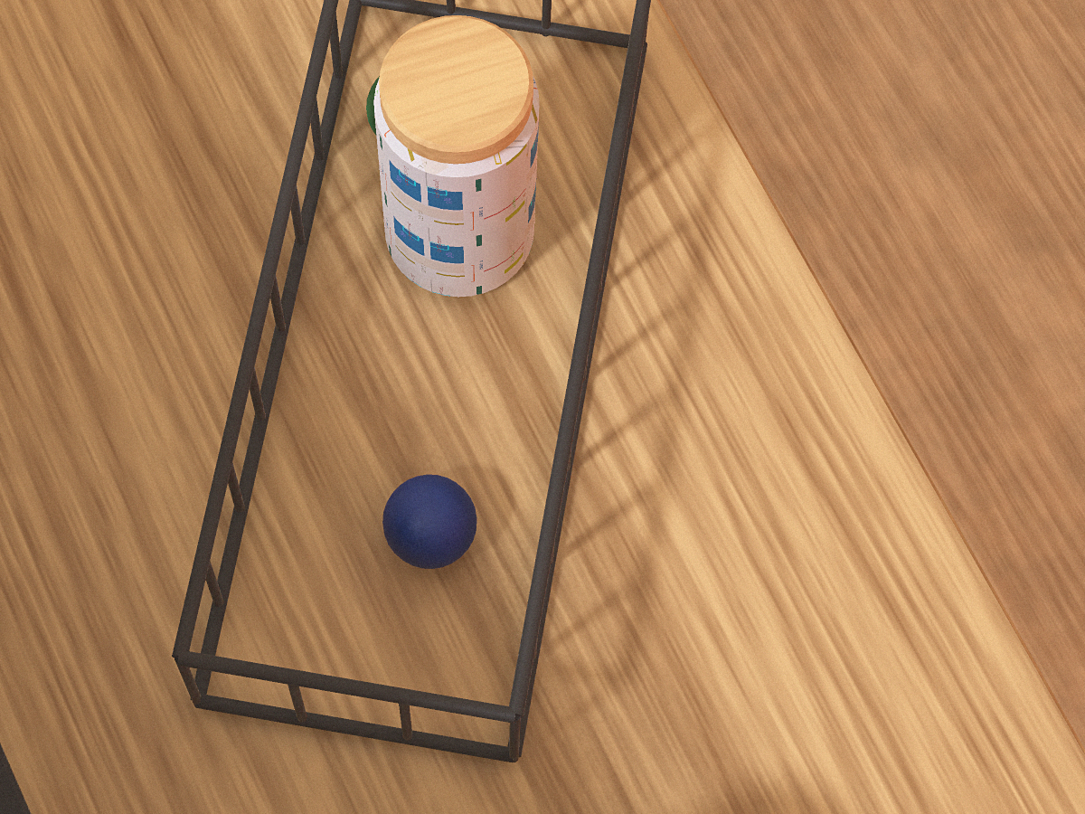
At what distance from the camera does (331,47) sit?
1223 millimetres

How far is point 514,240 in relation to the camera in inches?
46.38

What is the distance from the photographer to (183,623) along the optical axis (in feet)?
3.526

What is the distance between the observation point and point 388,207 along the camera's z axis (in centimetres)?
116.5

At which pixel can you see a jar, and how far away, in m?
(457, 155), 1.079 m

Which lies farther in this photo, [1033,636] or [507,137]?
[1033,636]

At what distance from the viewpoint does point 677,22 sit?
2234 mm

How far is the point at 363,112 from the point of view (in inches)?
49.31

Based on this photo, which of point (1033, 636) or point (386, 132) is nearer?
point (386, 132)

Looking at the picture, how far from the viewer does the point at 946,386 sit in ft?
6.936

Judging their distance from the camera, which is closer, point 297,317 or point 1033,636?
point 297,317

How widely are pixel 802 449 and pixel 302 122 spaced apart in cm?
27.8

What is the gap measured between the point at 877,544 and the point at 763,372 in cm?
9.9

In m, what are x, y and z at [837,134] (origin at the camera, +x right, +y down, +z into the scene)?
(0.255, -0.235, 2.197)

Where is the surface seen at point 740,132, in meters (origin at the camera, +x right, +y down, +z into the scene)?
(0.171, -0.237, 2.196)

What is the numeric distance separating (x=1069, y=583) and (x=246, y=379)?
3.614ft

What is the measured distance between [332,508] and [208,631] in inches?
3.22

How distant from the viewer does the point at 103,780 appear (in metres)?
1.130
